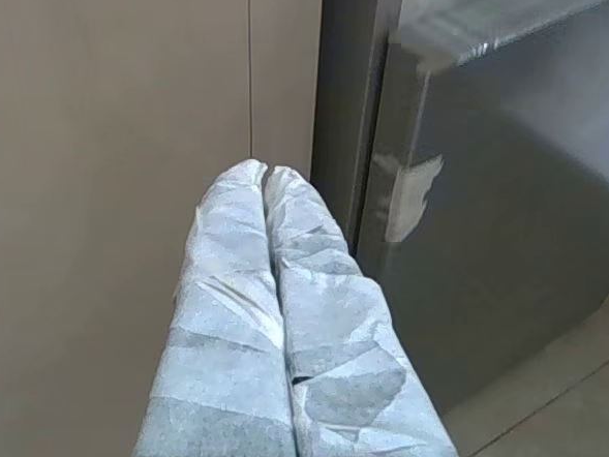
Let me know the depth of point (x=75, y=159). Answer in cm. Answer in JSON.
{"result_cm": 47.9}
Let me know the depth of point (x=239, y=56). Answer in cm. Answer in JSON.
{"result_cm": 51.2}
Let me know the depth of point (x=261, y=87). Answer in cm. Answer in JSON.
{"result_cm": 55.0}
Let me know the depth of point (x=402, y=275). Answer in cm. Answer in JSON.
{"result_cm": 73.5}
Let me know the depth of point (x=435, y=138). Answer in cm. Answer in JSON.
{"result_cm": 59.5}
